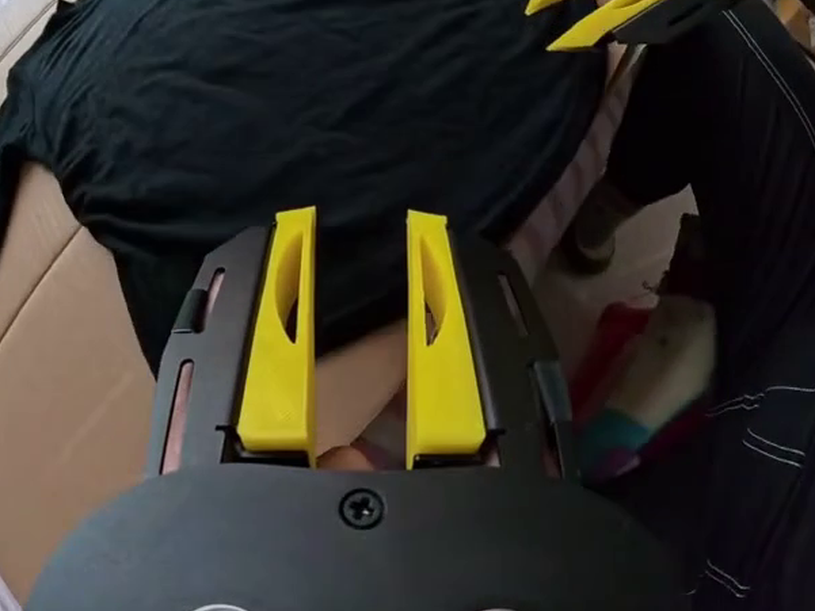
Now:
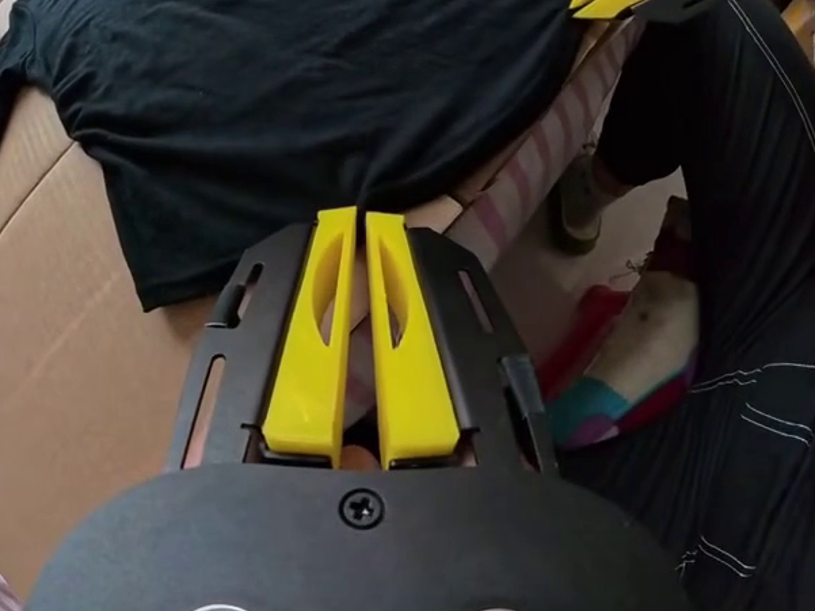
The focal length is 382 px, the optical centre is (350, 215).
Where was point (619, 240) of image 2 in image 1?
[634, 261]
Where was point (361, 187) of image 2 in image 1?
[377, 273]
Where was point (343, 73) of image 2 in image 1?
[350, 149]
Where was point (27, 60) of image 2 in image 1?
[28, 133]
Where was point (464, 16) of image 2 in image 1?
[468, 75]
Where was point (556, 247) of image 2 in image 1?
[572, 268]
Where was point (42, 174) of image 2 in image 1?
[54, 257]
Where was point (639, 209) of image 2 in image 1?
[652, 228]
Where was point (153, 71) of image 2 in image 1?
[156, 150]
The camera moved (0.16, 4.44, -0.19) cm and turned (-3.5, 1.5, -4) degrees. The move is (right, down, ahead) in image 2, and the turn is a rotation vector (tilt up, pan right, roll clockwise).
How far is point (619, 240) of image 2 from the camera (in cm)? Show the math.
Same point in image 1: (634, 261)
Lens distortion: too large to triangulate
Depth ≈ 94.5 cm
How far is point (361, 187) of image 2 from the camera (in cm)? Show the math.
Same point in image 1: (377, 273)
Lens distortion: small
Without the rotation = (377, 273) rotated by (3.5, -1.5, 4) degrees = (364, 251)
Shift in y = 251 − 187 = 64 px
Pixels from centre = 251 − 215 = 36 px
Depth = (focal length × move down − pixels from centre × move ahead) ÷ shift = (382 × 4.44 − 36 × (-0.19)) ÷ 64 = (1696.08 − (-6.84)) ÷ 64 = 1702.92 ÷ 64 = 26.6 cm
